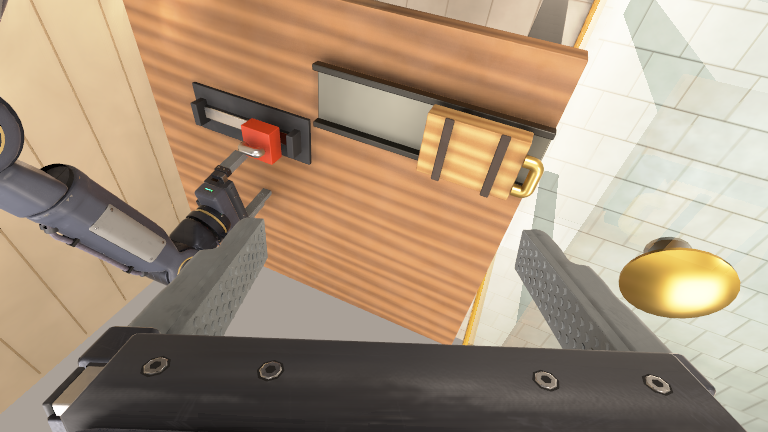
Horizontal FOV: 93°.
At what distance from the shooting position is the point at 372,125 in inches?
22.11

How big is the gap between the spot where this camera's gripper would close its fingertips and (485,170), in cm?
34.8

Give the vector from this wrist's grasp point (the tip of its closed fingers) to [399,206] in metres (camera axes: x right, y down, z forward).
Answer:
(0.024, -0.029, 0.492)

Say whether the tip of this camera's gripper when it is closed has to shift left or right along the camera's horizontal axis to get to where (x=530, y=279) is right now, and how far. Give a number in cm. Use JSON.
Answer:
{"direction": "right", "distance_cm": 5.5}

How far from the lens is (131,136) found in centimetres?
168.6

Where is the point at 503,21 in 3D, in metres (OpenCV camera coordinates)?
(0.356, -0.579, 1.100)

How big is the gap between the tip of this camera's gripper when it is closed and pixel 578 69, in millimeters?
384

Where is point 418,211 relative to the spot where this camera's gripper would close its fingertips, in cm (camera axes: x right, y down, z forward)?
(5.6, -2.0, 48.2)

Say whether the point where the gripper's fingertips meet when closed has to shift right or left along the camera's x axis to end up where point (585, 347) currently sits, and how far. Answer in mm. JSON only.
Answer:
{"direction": "right", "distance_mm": 55}

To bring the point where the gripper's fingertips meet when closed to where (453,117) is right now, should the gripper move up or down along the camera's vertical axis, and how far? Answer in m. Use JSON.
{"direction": "up", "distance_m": 0.135}

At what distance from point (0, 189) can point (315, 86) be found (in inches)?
15.10

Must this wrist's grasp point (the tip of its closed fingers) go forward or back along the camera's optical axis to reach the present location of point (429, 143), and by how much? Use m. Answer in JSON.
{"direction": "forward", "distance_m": 0.324}

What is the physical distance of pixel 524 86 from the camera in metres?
0.456

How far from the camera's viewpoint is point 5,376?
5.025 feet

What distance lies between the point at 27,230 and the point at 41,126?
0.408 m

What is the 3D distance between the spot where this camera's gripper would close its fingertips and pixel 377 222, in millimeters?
539

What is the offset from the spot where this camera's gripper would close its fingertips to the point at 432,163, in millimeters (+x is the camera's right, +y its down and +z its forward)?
(62, -84, 340)

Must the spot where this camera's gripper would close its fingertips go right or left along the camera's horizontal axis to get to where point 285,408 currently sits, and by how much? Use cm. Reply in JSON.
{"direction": "left", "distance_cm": 2.0}

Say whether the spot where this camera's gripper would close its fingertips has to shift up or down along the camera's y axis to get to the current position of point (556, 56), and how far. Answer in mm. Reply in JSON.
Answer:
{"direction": "up", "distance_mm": 195}

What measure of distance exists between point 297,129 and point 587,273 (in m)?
0.573
